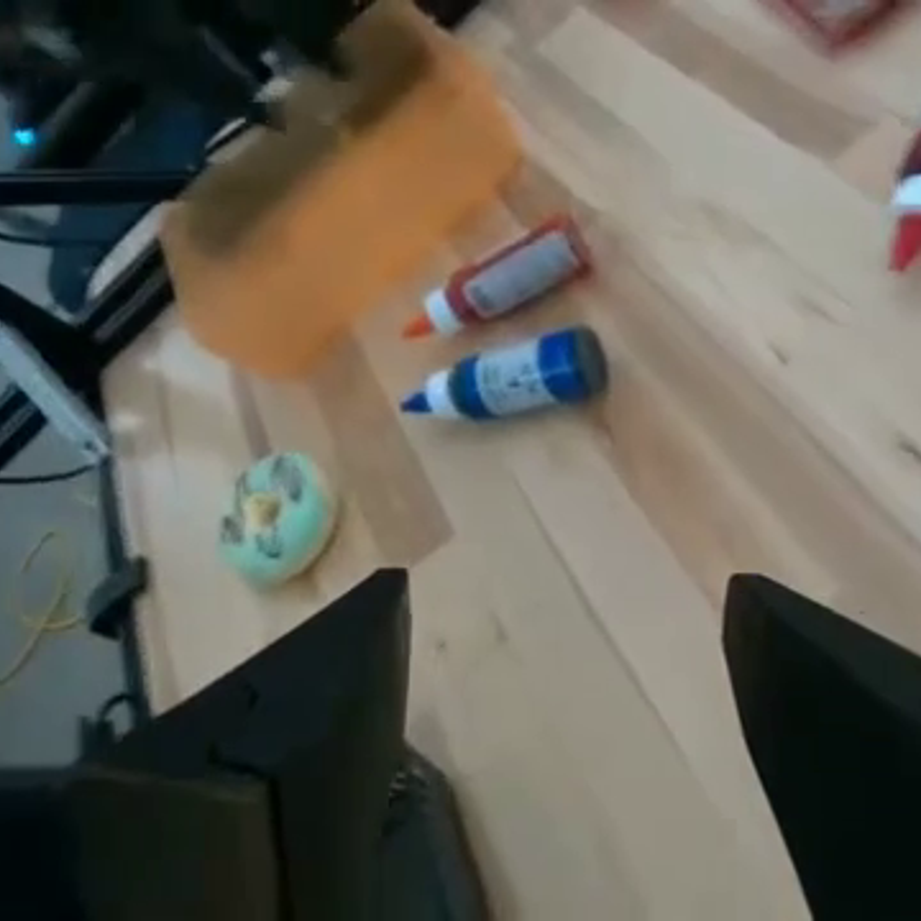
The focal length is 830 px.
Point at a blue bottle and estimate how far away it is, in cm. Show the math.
Position in the image: (546, 372)
Edges: (495, 351), (511, 413)
Size in pixels = √((511 - 495)² + (413 - 351)²) = 64 px
True size ≈ 3.3 cm
Distance = focal length · true size / size in pixels = 830 · 3.3 / 64 = 42.8 cm
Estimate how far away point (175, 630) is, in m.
0.54
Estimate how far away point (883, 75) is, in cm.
42.1
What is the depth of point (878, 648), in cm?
8.0
